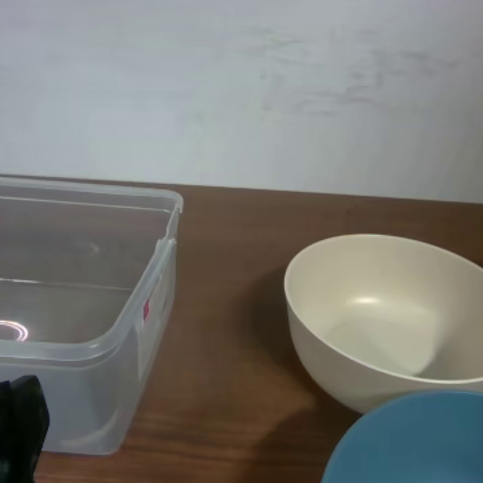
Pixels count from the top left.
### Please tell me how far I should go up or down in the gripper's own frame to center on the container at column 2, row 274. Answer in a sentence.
The TCP, moving up or down in the end effector's frame to center on the container at column 2, row 274, needs to go 12.2 cm down.

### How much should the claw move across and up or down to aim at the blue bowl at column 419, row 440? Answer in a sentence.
Before approaching the blue bowl at column 419, row 440, the arm must first move 8.9 cm right and 12.9 cm down.

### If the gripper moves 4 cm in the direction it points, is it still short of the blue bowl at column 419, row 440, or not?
Yep.

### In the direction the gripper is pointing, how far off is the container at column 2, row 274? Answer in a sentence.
Counting only the direction the gripper points, the container at column 2, row 274 is ahead of the jaw tips by 27.5 cm.

